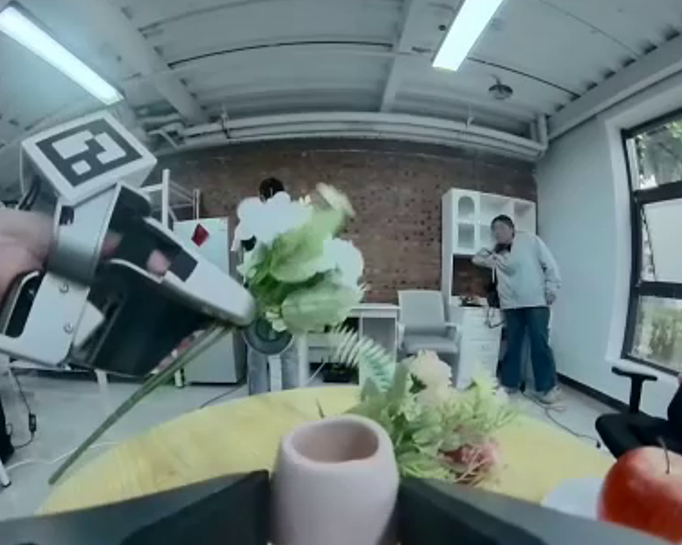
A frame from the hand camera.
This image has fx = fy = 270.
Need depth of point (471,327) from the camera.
2.167 meters
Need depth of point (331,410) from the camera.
0.363 meters
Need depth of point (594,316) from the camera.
1.953 meters
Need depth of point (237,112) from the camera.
2.875 meters
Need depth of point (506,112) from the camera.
2.649 meters
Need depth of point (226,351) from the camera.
2.240 meters
